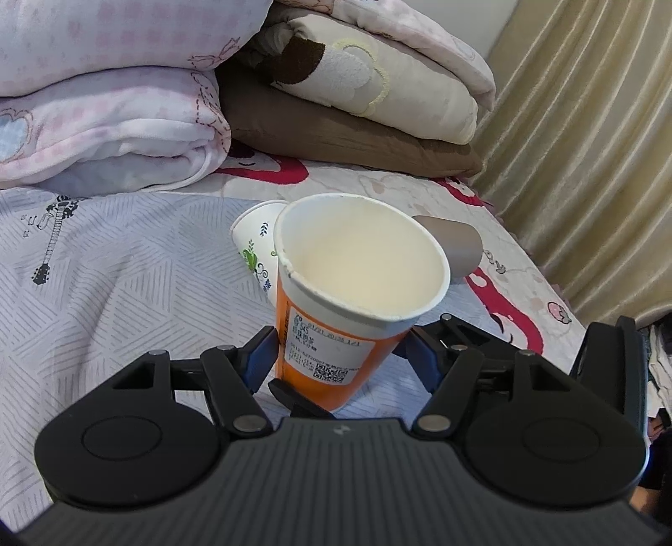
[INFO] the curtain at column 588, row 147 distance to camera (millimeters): 731
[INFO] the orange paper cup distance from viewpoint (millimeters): 117
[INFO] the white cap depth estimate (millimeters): can't see any white cap
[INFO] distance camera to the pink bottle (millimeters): no pink bottle visible
